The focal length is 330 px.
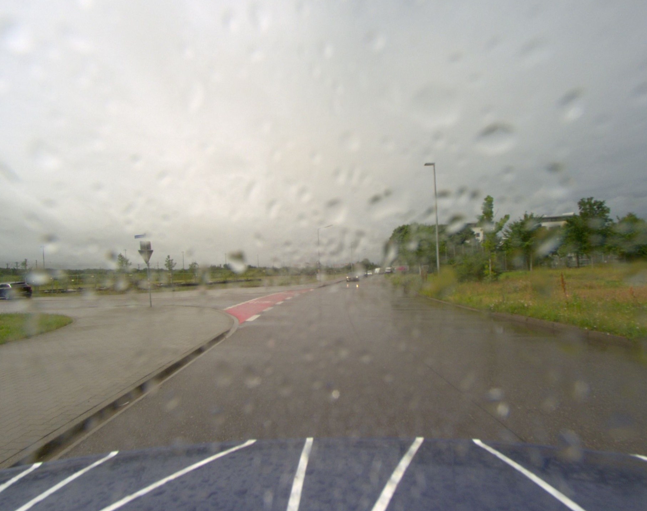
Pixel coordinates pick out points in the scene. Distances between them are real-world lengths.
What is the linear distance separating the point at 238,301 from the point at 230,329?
10157 mm

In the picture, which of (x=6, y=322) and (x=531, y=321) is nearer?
(x=531, y=321)

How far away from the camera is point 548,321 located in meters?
8.78

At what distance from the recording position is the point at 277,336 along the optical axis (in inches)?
343

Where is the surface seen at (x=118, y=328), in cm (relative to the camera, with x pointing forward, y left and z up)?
(993, 654, -232)

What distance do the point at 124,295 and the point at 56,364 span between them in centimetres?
2753

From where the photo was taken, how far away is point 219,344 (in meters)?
7.64

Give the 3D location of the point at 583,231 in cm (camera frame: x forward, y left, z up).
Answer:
(4218, -3205, 284)

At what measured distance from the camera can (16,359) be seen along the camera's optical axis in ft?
20.1

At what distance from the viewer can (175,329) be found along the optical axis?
964 centimetres

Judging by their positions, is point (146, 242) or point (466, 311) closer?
point (466, 311)

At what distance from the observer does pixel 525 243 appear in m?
25.4

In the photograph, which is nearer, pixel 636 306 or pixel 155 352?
pixel 155 352

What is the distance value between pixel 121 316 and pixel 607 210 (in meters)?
49.8

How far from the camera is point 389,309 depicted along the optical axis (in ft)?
46.2

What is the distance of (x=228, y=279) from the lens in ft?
249

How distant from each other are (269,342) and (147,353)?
2692mm

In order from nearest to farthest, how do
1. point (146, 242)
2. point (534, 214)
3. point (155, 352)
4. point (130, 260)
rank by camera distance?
point (155, 352), point (146, 242), point (534, 214), point (130, 260)

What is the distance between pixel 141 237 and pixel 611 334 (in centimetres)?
1838

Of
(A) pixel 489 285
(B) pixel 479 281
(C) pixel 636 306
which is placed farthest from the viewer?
(B) pixel 479 281

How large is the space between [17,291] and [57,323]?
2514 cm

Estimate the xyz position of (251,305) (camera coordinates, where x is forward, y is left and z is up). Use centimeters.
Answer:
(1725, 392, -270)

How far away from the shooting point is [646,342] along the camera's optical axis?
6.26 m
